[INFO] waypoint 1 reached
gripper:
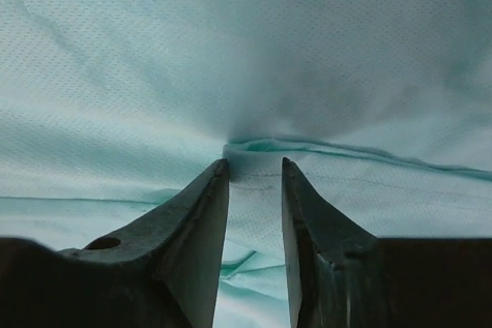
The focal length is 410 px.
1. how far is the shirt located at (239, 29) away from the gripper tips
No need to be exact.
5 centimeters.
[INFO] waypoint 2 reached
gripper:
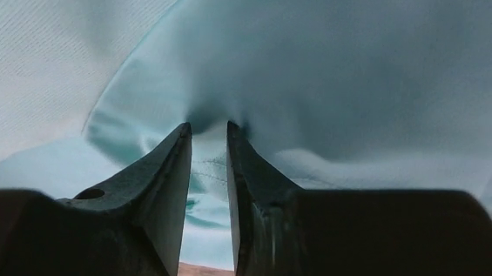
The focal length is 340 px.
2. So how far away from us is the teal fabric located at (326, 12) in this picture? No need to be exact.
11 centimeters.
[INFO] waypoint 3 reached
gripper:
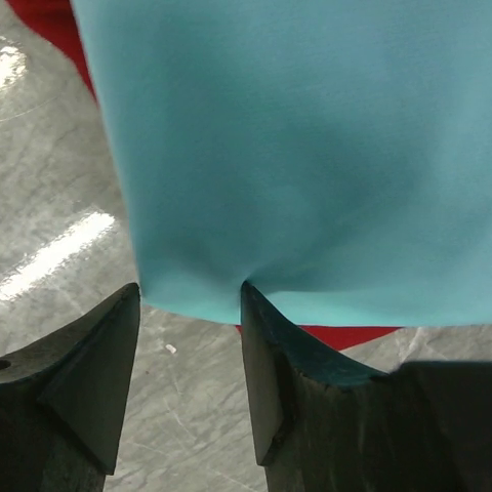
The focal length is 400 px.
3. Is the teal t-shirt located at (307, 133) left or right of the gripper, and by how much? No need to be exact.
Right 4 centimeters.
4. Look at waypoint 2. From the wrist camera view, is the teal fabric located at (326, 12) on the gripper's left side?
No.
